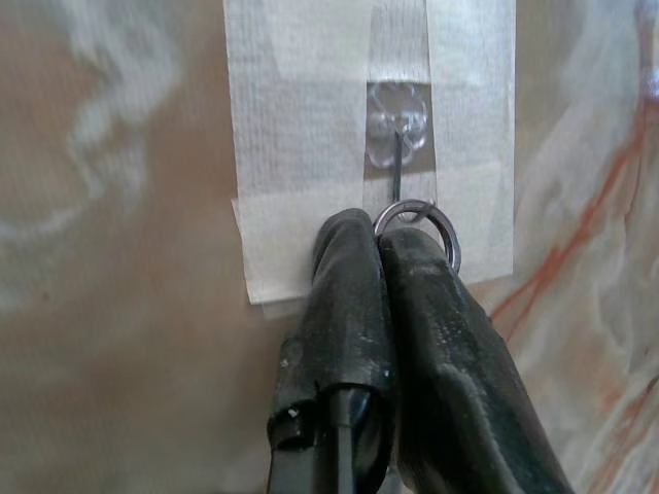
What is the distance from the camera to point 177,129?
8.8cm

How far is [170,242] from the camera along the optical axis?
0.304 ft

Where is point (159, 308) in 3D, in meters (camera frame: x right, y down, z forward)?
(-0.039, 0.015, 0.095)

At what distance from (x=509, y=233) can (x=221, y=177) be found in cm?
10.5

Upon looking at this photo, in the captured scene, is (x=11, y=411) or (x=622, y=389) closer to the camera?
(x=11, y=411)

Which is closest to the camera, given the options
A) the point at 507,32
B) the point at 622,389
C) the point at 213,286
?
the point at 213,286

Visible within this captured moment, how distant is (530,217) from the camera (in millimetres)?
153

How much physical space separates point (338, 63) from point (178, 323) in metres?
0.074

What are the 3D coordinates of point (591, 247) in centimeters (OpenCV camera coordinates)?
(11.7, 0.2, 18.3)

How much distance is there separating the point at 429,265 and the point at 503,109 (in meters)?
0.073

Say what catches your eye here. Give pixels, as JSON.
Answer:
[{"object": "metal key ring", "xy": [439, 221]}]

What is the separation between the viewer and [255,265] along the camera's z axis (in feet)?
0.339

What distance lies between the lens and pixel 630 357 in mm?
240

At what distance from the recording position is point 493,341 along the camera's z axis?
0.061 metres

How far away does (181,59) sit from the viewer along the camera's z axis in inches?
3.34

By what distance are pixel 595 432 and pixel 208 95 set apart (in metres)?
0.280

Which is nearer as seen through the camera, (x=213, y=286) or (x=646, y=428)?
(x=213, y=286)

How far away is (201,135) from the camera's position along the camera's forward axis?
3.56 inches
